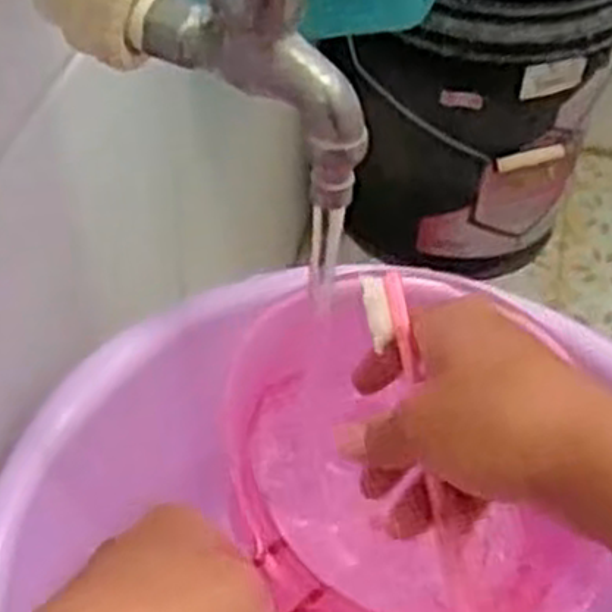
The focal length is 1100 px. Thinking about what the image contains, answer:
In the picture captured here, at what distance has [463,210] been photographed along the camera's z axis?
1.201m

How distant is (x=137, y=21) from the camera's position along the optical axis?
0.383 m

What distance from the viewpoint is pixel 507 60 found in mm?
1034

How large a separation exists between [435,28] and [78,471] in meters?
0.652

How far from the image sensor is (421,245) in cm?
124.3

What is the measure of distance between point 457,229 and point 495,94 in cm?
19.3

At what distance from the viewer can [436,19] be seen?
40.19 inches

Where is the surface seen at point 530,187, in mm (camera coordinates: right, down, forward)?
(240, -128, 1176)

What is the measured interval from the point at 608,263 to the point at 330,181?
0.988 metres

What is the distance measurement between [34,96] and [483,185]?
0.770 metres

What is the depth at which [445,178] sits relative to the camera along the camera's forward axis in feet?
3.813

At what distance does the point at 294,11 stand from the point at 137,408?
23.9 centimetres

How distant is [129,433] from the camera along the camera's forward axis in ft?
1.733

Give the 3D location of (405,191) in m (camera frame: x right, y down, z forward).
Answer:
(0.108, -0.125, 1.190)

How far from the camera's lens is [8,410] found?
496mm

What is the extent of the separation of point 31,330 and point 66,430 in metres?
0.049

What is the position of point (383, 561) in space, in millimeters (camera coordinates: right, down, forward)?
(36, 118, 515)

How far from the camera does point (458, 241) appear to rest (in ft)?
4.036
